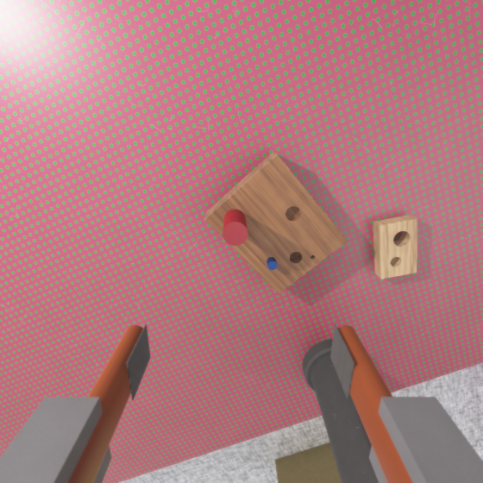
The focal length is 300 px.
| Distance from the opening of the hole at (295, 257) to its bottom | 1.3 centimeters |
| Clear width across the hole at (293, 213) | 1.7 centimeters |
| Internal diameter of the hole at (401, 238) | 2.0 centimeters |
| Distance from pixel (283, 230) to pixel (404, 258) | 16.1 centimeters |
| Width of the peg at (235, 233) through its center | 2.4 centimeters |
